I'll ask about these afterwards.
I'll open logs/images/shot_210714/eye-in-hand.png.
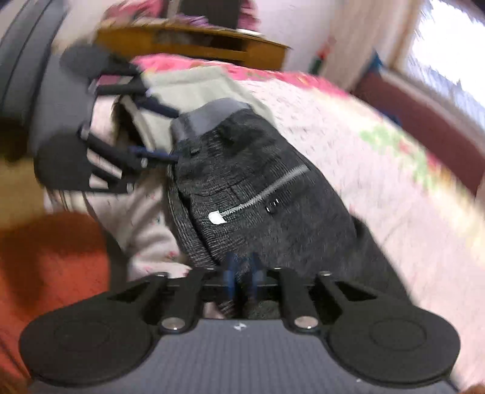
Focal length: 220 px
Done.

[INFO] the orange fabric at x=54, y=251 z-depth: 15.2 cm.
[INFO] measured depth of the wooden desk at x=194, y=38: 114.1 cm.
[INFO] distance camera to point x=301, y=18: 169.0 cm.
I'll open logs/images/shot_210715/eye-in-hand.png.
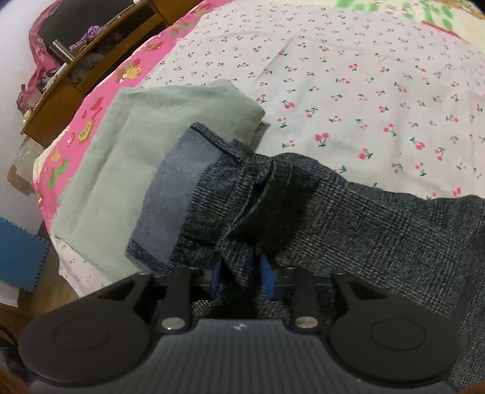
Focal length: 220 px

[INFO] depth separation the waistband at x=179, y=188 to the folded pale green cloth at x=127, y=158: 5.5 cm.
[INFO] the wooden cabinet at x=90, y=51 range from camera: 82.5 cm.
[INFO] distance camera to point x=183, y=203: 15.8 cm.
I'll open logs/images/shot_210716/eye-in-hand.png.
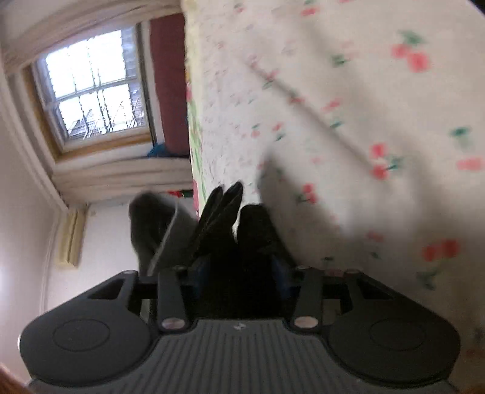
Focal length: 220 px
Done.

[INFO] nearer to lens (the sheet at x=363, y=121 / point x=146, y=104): The sheet at x=363, y=121.
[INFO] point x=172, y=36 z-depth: 148.7 cm.
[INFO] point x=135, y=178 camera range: 264.1 cm.
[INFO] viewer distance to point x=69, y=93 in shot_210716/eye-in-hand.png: 189.0 cm.
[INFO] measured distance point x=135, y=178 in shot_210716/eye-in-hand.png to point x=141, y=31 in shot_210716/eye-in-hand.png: 175.1 cm.
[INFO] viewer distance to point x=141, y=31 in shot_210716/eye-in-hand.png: 149.6 cm.
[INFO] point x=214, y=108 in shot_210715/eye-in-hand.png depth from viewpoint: 22.0 cm.
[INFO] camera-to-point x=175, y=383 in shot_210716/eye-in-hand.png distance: 3.7 cm.
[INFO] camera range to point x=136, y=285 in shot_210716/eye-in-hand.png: 7.7 cm.
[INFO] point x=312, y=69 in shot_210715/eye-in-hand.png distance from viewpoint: 26.1 cm.
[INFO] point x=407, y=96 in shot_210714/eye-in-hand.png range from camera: 152.7 cm.
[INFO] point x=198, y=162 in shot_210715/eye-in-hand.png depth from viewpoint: 16.4 cm.
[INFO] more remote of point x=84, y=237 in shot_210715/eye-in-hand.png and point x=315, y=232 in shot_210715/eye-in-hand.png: Point x=84, y=237 in shot_210715/eye-in-hand.png.
